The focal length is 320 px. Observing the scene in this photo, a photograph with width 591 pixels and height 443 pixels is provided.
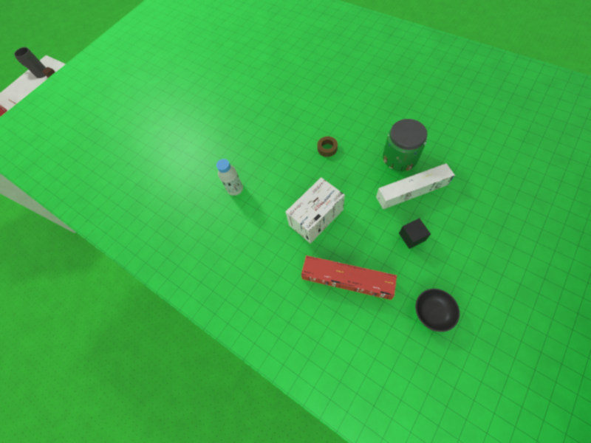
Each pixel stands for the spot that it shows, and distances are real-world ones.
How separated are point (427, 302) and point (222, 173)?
1.749 ft

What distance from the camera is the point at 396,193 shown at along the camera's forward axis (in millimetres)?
729

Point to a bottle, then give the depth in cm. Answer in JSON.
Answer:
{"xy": [229, 177], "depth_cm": 74.7}

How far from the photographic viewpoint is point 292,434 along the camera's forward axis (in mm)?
1381

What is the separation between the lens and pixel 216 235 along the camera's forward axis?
0.774m

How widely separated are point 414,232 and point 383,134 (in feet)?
1.025

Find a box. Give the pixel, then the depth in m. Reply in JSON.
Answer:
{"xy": [414, 186], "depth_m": 0.733}

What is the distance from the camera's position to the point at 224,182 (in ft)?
2.500

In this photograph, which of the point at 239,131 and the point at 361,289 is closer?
the point at 361,289

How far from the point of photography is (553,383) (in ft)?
1.919

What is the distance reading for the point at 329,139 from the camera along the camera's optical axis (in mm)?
842

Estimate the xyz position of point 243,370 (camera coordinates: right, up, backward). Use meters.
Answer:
(-0.249, -0.711, -1.507)

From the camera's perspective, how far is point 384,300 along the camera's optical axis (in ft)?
2.212

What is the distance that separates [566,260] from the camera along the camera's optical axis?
2.216ft

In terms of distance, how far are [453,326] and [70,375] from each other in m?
1.803

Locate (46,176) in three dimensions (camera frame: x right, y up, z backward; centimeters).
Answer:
(-71.1, 12.9, -90.0)

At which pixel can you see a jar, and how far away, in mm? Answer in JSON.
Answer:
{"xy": [405, 145], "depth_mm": 715}

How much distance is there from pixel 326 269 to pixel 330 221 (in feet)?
0.425

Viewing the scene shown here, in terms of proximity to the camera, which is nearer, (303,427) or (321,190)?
(321,190)

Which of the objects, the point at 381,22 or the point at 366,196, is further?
the point at 381,22
